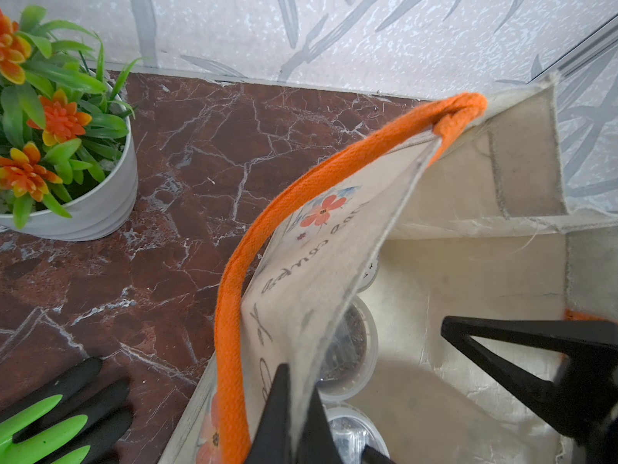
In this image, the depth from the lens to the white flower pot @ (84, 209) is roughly 182 millimeters.
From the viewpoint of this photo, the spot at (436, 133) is 108 millimeters away.
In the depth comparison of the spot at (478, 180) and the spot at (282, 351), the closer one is the spot at (282, 351).
